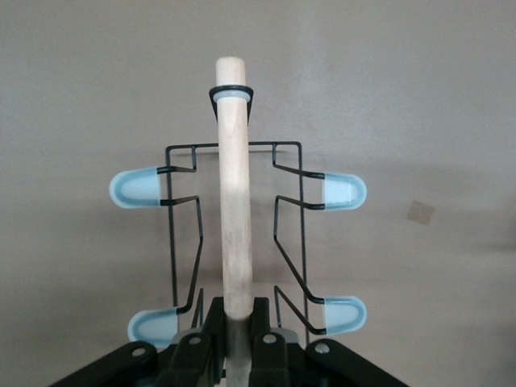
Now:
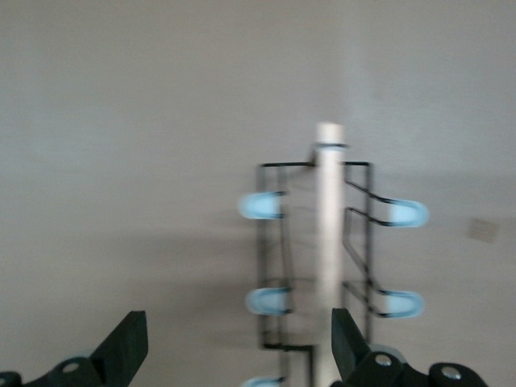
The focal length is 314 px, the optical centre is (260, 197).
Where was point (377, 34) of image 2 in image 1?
[333, 0]
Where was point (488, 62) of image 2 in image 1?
[438, 44]
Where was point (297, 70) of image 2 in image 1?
[245, 31]
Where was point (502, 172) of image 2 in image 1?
[442, 156]
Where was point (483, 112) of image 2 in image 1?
[430, 95]
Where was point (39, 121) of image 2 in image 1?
out of view
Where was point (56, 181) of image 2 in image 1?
out of view
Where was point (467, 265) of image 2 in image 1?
[405, 247]
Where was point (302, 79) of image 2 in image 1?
[251, 41]
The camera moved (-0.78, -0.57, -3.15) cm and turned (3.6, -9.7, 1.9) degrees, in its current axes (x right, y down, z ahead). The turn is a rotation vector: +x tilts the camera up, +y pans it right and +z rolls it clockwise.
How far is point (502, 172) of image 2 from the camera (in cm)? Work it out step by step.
Match in image 1: (442, 156)
Lens distortion: small
Without the rotation = (442, 156) rotated by (-3.6, 9.7, -1.9) degrees = (518, 164)
Disparity in x = 518 - 502 = 16 px
Pixels from centre = 518 - 260 = 258 px
Depth = (focal length * move right - pixels from centre * move ahead) / disparity = (314 * (-0.78) - 258 * (-3.15)) / 16 = (-244.92 - (-812.7)) / 16 = 567.78 / 16 = 35.5 cm
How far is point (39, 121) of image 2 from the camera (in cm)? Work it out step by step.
Match in image 1: out of view, so can't triangulate
Estimated depth: about 41.8 cm
